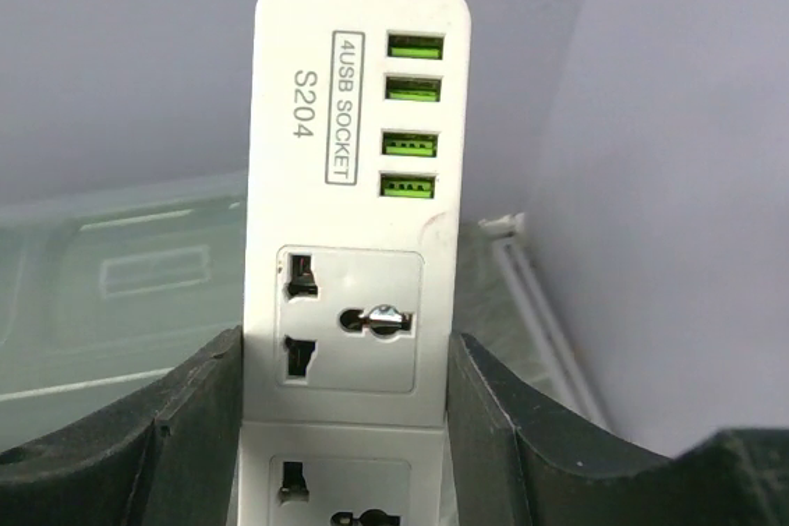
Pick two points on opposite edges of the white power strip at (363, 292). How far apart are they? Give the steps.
Physical size ≈ 4.7 cm
Edge pixels: (245, 287), (451, 297)
Size in pixels = sqrt((451 - 245)^2 + (297 - 287)^2) = 206 px
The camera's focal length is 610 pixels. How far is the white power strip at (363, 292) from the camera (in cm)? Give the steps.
Distance = focal length * physical size / size in pixels = 610 * 4.7 / 206 = 13.9 cm
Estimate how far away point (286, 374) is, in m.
0.14
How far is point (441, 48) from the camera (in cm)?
13.4
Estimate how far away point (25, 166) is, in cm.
54.7
